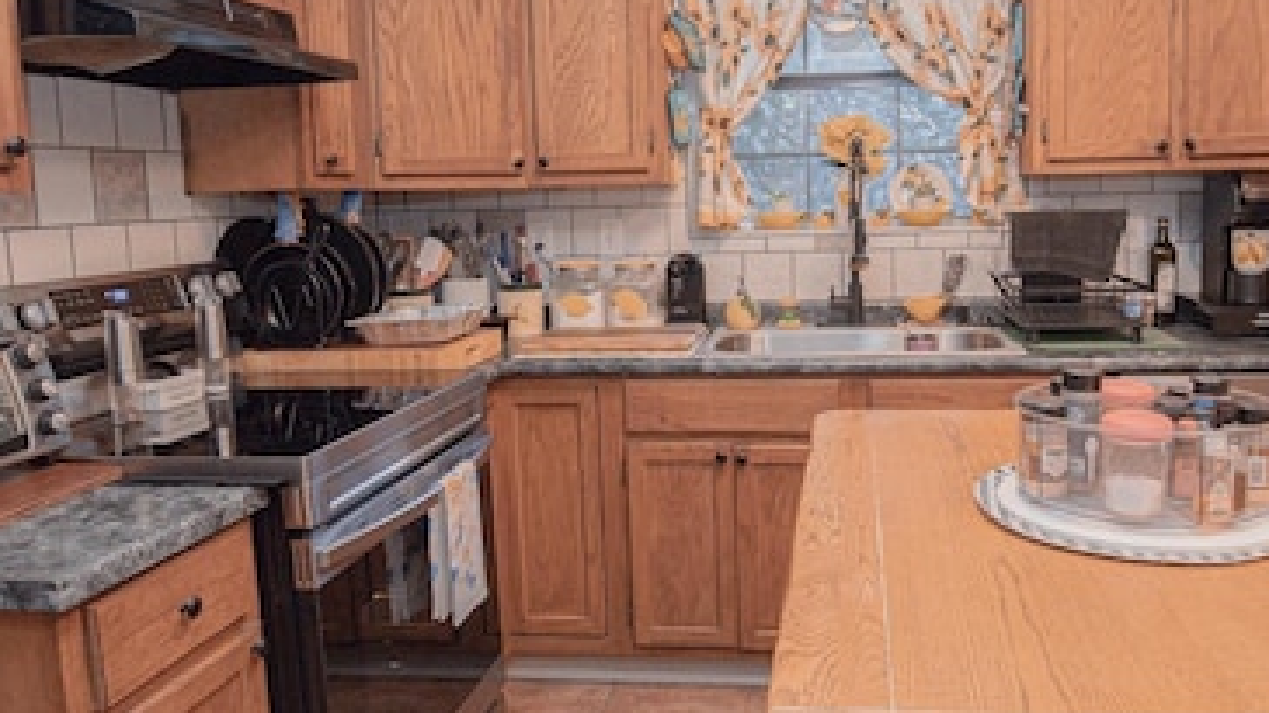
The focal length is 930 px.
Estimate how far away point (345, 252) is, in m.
2.525
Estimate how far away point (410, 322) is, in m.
2.391
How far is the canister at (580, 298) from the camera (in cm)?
295.2
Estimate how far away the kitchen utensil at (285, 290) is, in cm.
245.5
